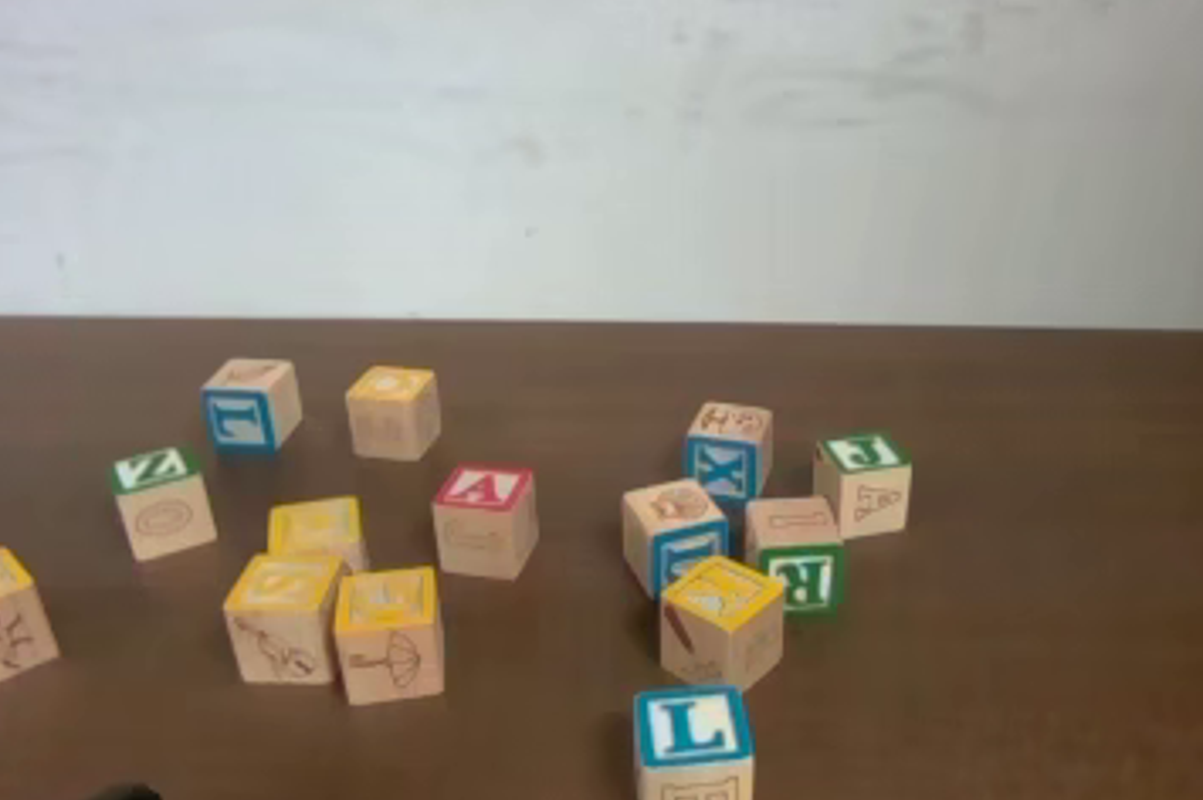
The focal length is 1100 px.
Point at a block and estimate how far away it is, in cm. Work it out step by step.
Position in the image: (696, 727)
Edges: (640, 768), (755, 760)
Size in pixels = √((755 − 640)² + (768 − 760)²) = 115 px
Real size ≈ 3.1 cm
Distance from the camera = focal length × real size ÷ size in pixels = 1100 × 3.1 ÷ 115 = 29.7 cm
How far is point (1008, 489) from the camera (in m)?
0.476
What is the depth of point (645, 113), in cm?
57.7
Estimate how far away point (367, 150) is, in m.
0.585
